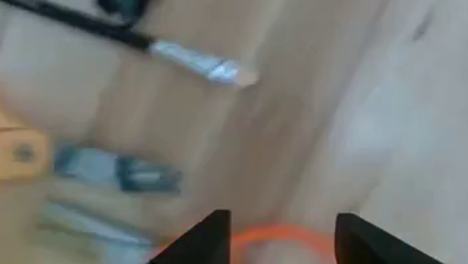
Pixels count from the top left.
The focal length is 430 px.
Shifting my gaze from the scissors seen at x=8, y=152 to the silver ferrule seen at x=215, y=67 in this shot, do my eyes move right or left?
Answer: right
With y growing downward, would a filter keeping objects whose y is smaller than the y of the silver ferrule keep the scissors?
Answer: no
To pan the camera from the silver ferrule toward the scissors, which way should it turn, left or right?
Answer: left
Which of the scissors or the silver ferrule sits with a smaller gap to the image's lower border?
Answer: the scissors
